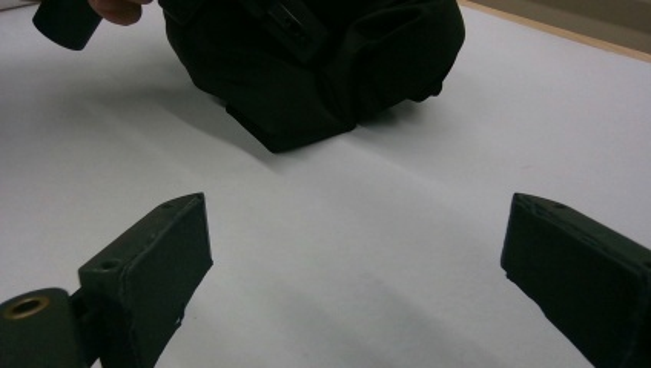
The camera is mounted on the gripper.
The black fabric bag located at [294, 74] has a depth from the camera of 176 millimeters.
